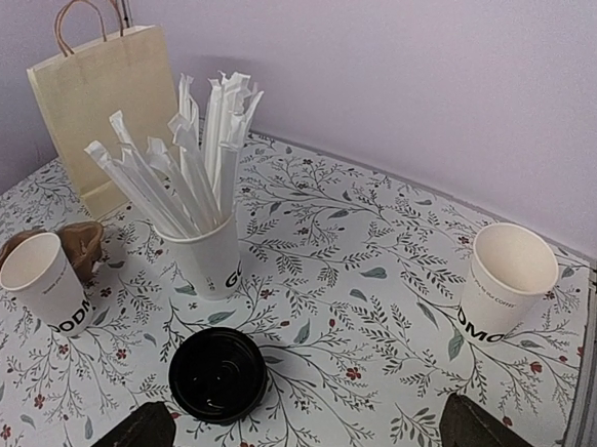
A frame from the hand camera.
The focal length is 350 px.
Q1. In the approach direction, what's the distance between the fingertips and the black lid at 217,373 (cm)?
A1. 16.3

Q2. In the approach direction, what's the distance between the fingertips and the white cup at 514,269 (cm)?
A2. 20.6

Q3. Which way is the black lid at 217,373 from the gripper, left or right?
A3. left

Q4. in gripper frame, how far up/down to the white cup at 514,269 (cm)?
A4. 6.8 down

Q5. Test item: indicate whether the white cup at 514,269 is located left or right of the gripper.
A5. right

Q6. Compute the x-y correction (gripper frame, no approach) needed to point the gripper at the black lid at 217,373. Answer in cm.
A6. 7.7 to the left, then 15.3 down

